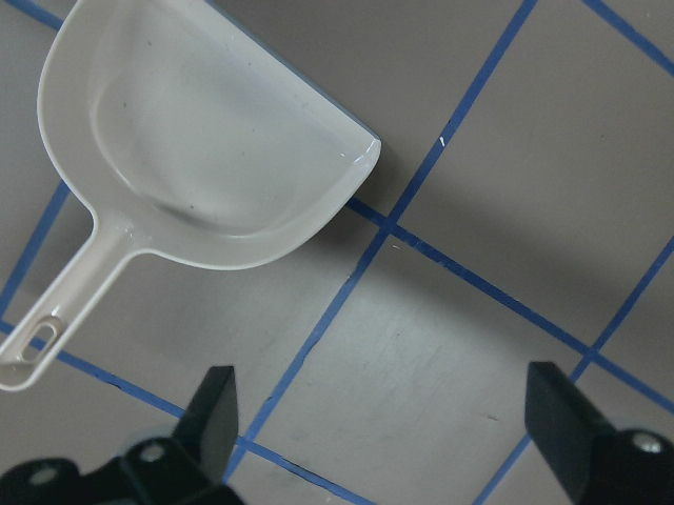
Input: Can you tell how far point <46, 321> is from the camera? (in cm) Roughly is fine. Answer in a sentence.
Output: The camera is 32 cm from point <46, 321>.
Input: the depth at point <300, 266>? (in cm) Roughly is fine. Answer in a sentence.
Output: Point <300, 266> sits about 42 cm away.
Input: Calculate the distance from point <196, 67> to point <219, 345>. (in cm) Roughly is fine. Tell me briefly.
Output: 23 cm
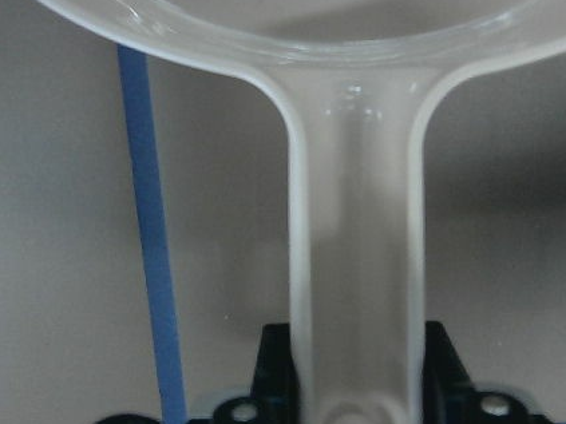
Input: Can you tell how far point <228, 272> is from the camera? (in cm) Roughly is fine. Answer in a sentence.
Output: The camera is 24 cm from point <228, 272>.
Input: the depth at point <248, 143>? (in cm) Roughly is fine. Answer in a sentence.
Output: Point <248, 143> sits about 23 cm away.
Input: Calculate the distance from point <331, 412> to point <38, 246>. (in cm) Roughly is fine. Tell me briefly.
Output: 14 cm
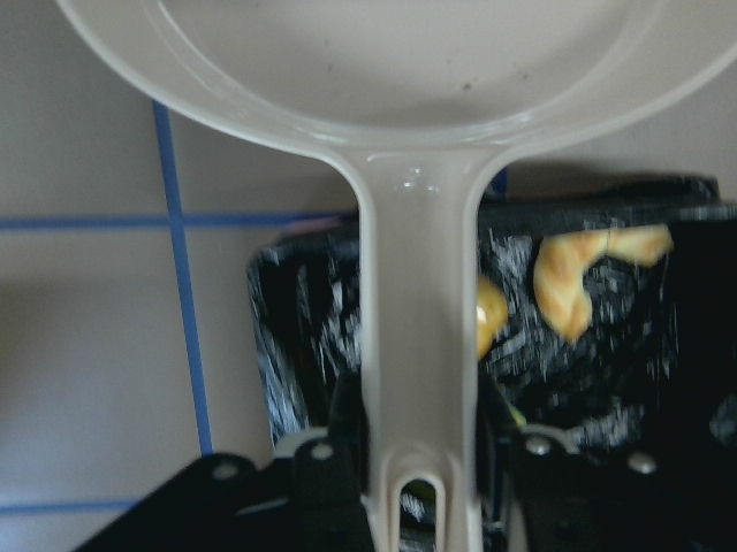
Input: Can you tell how far point <576, 514> is from the camera? (in cm) Roughly is fine. Answer in a sentence.
Output: The camera is 9 cm from point <576, 514>.
Input: the depth at point <470, 100>? (in cm) Roughly is fine. Answer in a sentence.
Output: Point <470, 100> sits about 19 cm away.
Input: Calculate the distance from point <367, 223> to point <576, 514>. (in cm) Roughly is fine. Tell me briefly.
Output: 8 cm
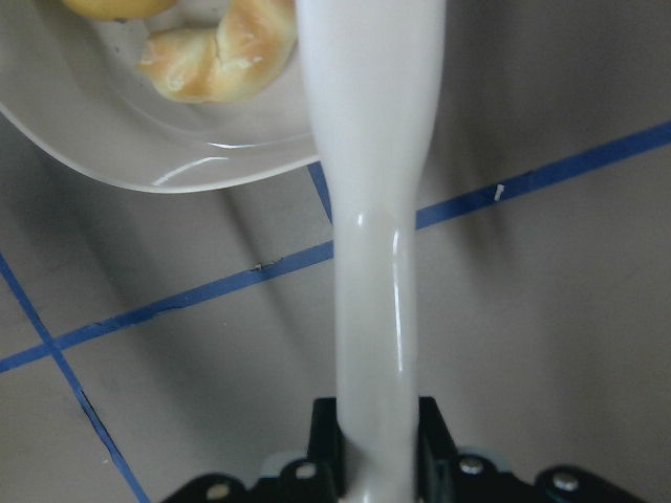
Input: Can you tell how far point <172, 348> is from the camera? (in cm) Roughly is fine. Answer in a sentence.
Output: The camera is 32 cm from point <172, 348>.
Input: the depth at point <364, 269>? (in cm) Roughly is fine. Answer in a sentence.
Output: Point <364, 269> sits about 13 cm away.
Input: Calculate the distance from point <478, 159> to point <527, 437>. (in cm) Roughly is fine. Tell me briefly.
Output: 16 cm
